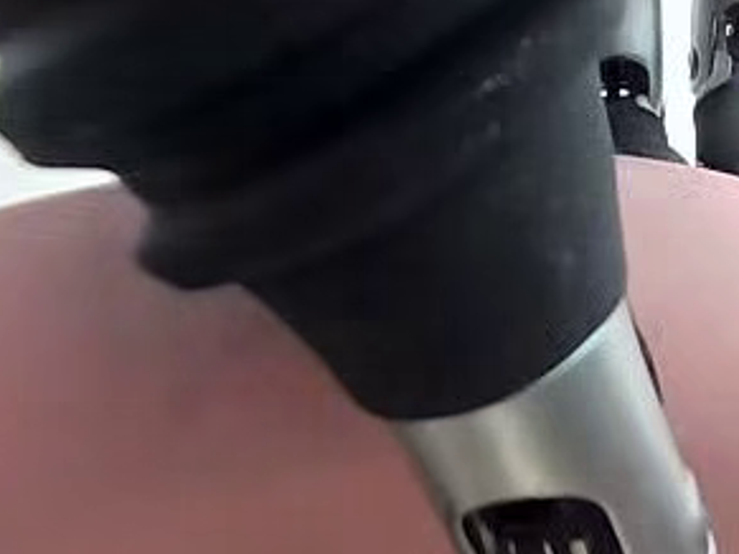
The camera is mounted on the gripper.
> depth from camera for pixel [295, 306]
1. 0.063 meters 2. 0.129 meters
1
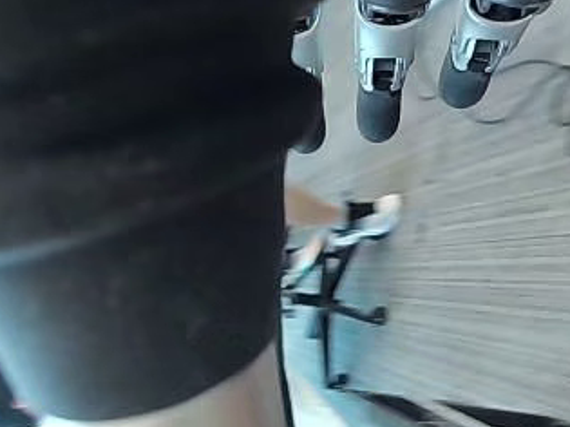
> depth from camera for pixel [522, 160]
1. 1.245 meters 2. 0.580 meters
1
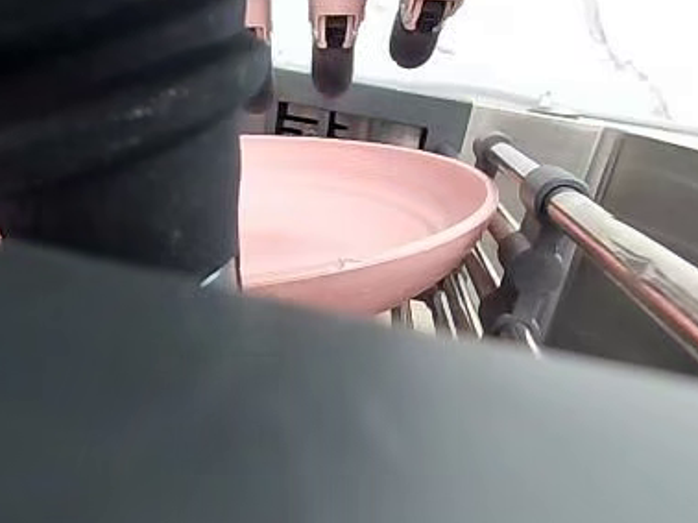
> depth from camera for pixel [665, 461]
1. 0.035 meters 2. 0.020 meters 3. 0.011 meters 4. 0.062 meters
1
